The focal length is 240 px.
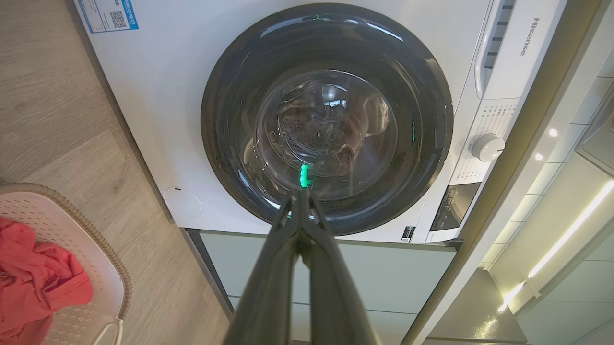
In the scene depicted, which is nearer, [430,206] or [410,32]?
[410,32]

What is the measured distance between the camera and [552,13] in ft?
1.089

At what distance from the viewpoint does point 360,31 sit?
0.341 m

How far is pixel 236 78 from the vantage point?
410 millimetres

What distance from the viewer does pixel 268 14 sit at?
0.369m

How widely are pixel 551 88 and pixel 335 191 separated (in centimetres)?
44.6

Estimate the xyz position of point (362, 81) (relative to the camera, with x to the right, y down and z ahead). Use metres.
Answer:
(0.102, -0.151, 0.419)

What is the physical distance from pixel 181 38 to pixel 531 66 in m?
0.608

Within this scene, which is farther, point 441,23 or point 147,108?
point 147,108

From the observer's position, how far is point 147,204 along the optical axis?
63.3 centimetres

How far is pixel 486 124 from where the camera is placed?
1.467 ft

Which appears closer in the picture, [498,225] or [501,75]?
[501,75]

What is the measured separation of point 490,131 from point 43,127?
0.827m

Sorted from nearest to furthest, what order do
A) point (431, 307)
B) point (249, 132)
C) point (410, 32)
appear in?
point (410, 32) → point (249, 132) → point (431, 307)

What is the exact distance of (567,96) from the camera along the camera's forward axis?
1.203 ft

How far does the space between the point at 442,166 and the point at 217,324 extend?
1.200 m

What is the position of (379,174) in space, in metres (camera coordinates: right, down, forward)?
(0.163, 0.019, 0.522)

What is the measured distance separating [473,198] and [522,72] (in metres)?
0.310

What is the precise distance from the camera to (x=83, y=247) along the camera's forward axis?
1.191 feet

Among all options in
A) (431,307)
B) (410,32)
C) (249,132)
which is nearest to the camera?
(410,32)

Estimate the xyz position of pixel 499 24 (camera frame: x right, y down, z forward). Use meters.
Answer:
(0.295, -0.216, 0.342)

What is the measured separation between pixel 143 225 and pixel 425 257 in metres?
0.815

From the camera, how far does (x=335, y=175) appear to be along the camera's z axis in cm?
55.1
